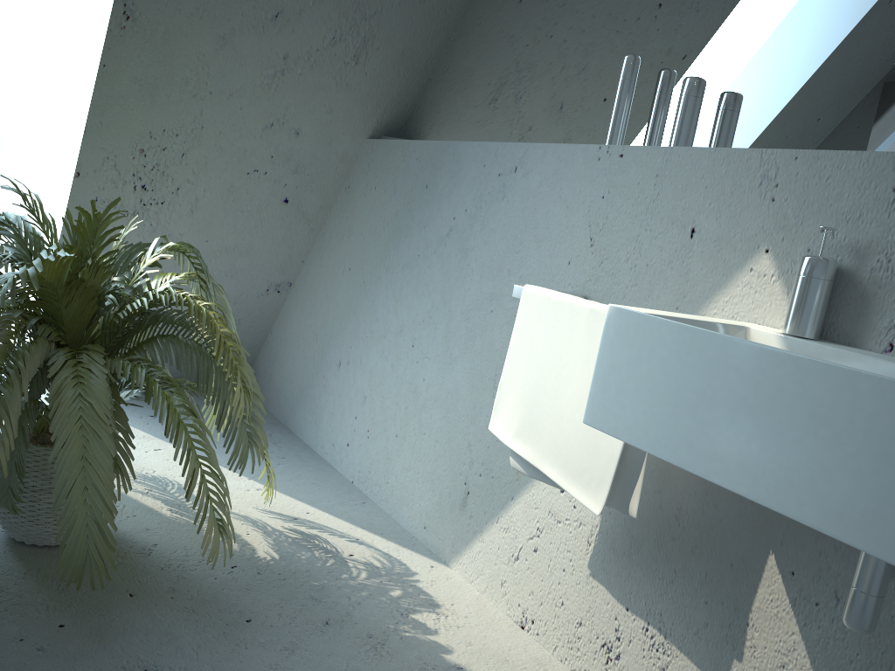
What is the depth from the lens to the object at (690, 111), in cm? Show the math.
Edges: (695, 76), (680, 146)
Actual size parallel to the image plane ~ 16.0 cm
Size in the image = sqrt((695 - 680)**2 + (146 - 76)**2) = 72 px
Focal length ~ 780 px
Distance from the camera = focal length * actual size / size in the image = 780 * 16.0 / 72 = 173.3 cm
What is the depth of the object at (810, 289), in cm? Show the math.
Edges: (828, 226), (800, 337)
Actual size parallel to the image plane ~ 19.9 cm
Size in the image = sqrt((828 - 800)**2 + (337 - 226)**2) = 114 px
Distance from the camera = focal length * actual size / size in the image = 780 * 19.9 / 114 = 136.2 cm
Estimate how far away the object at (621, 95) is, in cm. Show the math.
Edges: (633, 54), (614, 144)
Actual size parallel to the image plane ~ 22.5 cm
Size in the image = sqrt((633 - 614)**2 + (144 - 54)**2) = 92 px
Distance from the camera = focal length * actual size / size in the image = 780 * 22.5 / 92 = 190.8 cm
